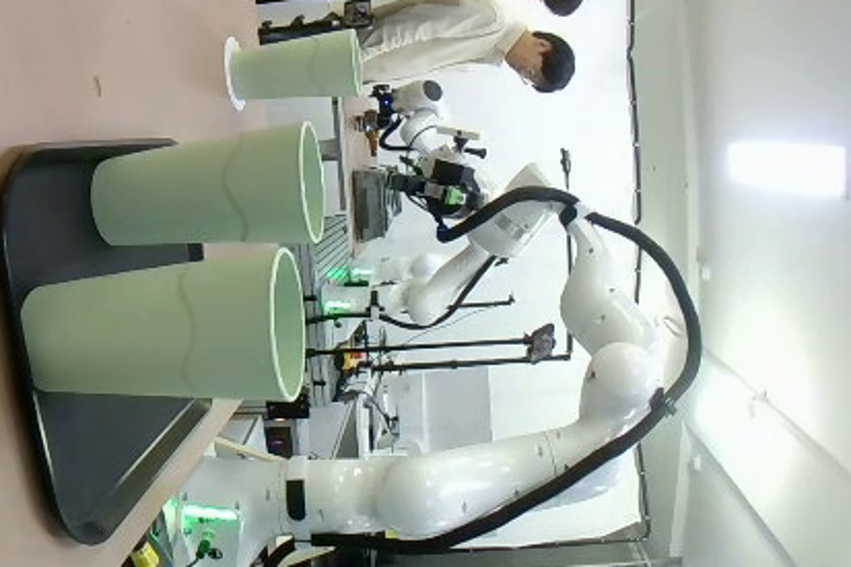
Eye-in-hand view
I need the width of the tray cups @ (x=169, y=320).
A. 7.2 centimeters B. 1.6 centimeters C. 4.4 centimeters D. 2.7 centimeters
A.
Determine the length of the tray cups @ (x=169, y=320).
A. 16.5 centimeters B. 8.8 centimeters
A.
